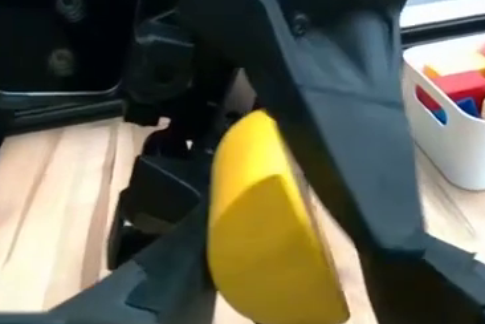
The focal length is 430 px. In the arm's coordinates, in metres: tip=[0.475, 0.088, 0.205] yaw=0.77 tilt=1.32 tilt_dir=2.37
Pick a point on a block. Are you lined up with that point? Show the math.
Block: pixel (265, 221)
Spot straight below the gripper: (293, 223)
Gap right in the image ≈ -0.005 m
Gap up in the image ≈ -0.023 m
Image right, in the arm's axes = (cos(yaw), sin(yaw)) = (cos(0.77), sin(0.77)) = (0.718, 0.696)
Image up, in the arm's axes = (-sin(yaw), cos(yaw)) = (-0.696, 0.718)
Move = gap right × image right + gap up × image up = -0.005 × (0.718, 0.696) + (-0.023) × (-0.696, 0.718) = (0.012, -0.020) m
Goal = tip + move = (0.475, 0.088) + (0.012, -0.020) = (0.487, 0.068) m
Distance to move = √(0.012² + (-0.020)²) = 0.023 m
Lined up (within 0.02 m)? 0.023 ≥ 0.02, so no
